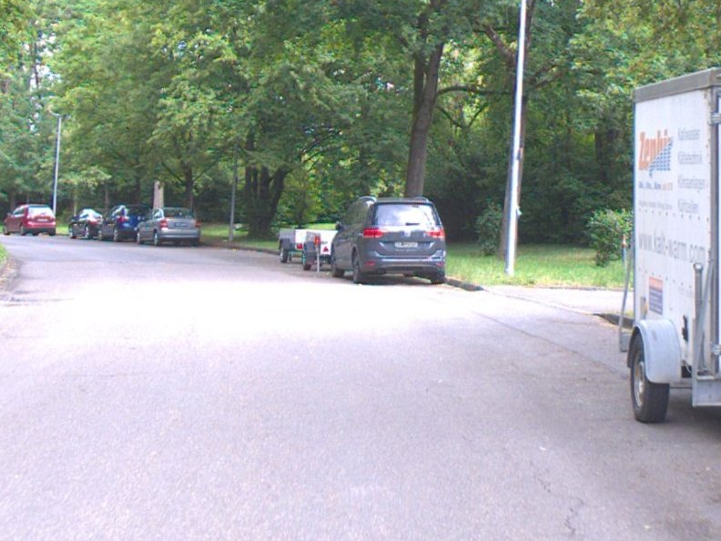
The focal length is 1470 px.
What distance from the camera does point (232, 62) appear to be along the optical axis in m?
54.0

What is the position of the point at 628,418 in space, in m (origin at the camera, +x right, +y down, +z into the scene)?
(1.93, 1.02, 10.51)

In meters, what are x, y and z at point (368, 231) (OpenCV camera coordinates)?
(0.16, -0.71, 28.24)

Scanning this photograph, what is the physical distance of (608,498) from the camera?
25.6 feet

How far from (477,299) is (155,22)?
37678 millimetres

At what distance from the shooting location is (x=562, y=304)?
20.8 metres

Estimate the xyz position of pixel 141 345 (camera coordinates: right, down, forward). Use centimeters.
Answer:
(-225, 73, 1542)

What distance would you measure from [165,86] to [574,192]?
16.0 m

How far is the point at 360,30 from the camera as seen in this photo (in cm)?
3934

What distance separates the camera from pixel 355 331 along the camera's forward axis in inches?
665

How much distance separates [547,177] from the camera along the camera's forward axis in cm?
5488

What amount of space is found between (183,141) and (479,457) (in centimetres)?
5584

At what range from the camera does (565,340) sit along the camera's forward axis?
52.1 ft

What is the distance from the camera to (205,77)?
53306mm

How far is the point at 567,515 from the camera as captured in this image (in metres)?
7.49
